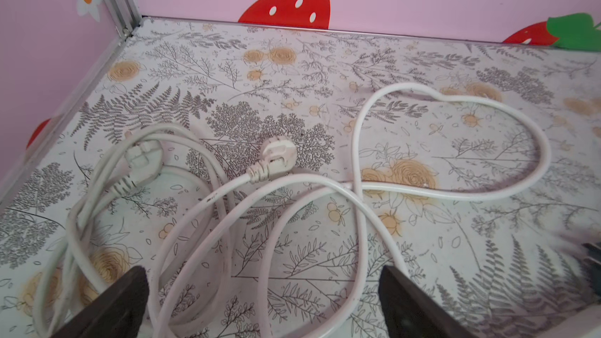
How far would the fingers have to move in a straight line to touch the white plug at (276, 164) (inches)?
The gap is 4.2 in.
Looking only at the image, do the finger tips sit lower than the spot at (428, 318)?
No.
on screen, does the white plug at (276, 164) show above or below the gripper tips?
The white plug at (276, 164) appears above the gripper tips in the photo.
